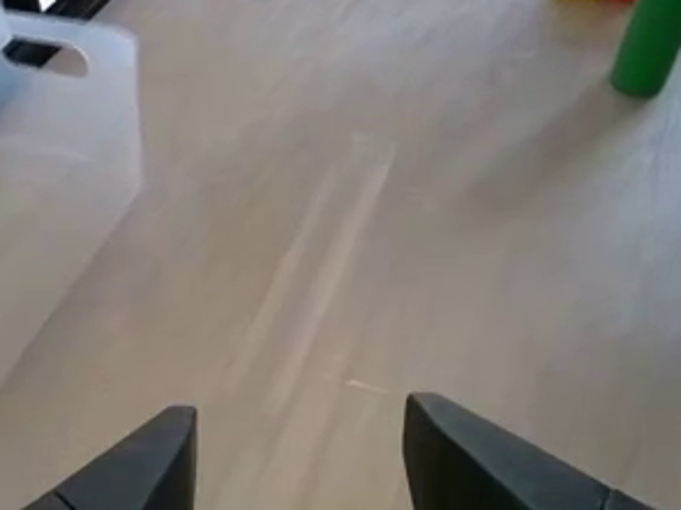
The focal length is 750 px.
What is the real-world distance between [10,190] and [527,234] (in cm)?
27.6

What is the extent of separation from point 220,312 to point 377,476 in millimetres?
108

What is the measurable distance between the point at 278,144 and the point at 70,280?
148 mm

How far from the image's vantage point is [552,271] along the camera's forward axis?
14.81 inches

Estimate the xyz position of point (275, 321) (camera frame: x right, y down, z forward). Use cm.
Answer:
(-3.1, 3.1, 34.7)

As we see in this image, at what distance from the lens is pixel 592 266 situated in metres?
0.379

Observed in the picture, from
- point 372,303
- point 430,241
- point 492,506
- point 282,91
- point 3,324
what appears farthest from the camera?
point 282,91

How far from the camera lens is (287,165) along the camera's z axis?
1.396 ft

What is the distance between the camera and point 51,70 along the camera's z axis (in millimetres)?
405

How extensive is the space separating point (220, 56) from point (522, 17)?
0.203 metres

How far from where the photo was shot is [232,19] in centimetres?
53.0

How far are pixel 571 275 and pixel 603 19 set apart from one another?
23.5 centimetres

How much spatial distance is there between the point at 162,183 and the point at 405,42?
0.650 ft

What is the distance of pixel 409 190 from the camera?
1.354 feet

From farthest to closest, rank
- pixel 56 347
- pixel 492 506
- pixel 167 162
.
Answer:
pixel 167 162
pixel 56 347
pixel 492 506

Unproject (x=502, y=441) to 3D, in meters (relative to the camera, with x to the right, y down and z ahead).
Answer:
(0.019, 0.022, 0.090)

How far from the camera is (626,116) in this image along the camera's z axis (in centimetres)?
46.0

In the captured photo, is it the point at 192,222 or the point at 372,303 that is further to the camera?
the point at 192,222

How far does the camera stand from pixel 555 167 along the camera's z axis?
0.429m

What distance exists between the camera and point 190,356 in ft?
1.085

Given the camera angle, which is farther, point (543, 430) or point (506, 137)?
point (506, 137)

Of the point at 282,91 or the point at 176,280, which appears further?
the point at 282,91

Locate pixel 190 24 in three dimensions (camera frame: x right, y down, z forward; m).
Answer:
(-0.106, -0.162, 0.526)
